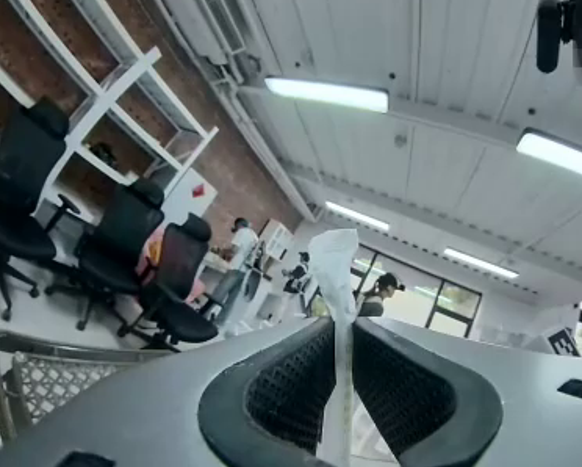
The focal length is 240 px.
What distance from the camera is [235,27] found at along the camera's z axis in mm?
1759

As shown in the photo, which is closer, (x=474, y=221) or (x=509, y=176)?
(x=509, y=176)

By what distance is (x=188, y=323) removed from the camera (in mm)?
1660

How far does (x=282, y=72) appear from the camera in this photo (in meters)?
2.294

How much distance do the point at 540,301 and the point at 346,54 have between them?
19.870 feet

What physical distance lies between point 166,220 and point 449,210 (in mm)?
3498

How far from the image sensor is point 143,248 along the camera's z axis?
2042 mm

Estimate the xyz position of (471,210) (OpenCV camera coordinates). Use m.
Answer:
(2.311, -0.246, 2.511)

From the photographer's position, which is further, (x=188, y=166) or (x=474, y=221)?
(x=474, y=221)

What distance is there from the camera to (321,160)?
3.616 meters

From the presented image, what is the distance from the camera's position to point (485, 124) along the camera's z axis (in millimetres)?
1336

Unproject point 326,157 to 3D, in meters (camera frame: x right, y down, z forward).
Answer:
(0.513, -1.149, 3.448)

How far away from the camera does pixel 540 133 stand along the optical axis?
87.7 cm

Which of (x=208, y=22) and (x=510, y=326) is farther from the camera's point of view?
(x=510, y=326)

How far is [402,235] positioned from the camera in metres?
4.677

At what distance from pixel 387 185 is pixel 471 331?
375.3 cm

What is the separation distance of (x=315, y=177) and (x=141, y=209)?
2.832m

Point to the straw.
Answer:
(335, 273)
